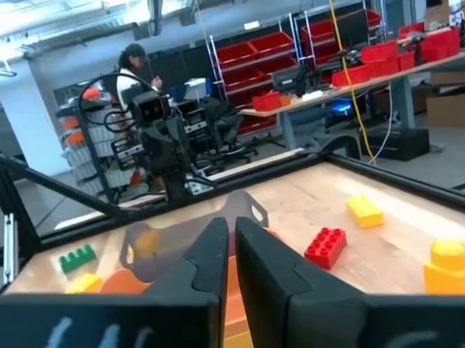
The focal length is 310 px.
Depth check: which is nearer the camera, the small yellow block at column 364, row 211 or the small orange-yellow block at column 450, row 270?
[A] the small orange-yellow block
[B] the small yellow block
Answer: [A]
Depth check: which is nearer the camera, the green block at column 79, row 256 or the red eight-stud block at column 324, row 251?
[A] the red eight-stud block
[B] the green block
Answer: [A]
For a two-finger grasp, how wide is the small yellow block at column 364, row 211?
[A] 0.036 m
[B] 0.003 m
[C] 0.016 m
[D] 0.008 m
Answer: [A]
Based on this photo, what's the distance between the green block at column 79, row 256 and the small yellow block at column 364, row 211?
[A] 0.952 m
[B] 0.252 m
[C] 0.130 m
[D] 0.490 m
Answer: [D]
